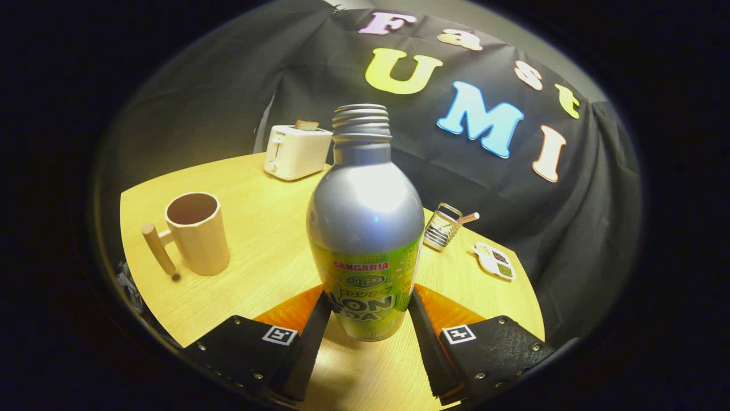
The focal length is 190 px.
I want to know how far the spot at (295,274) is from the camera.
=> Around 0.261 meters.
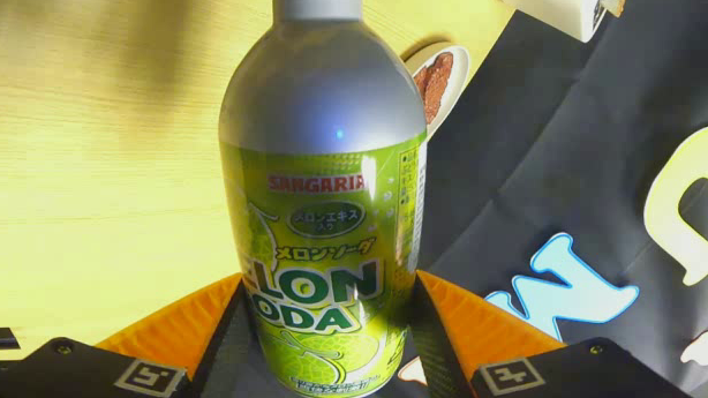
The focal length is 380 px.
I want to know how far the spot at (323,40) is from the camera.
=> Around 0.088 meters.
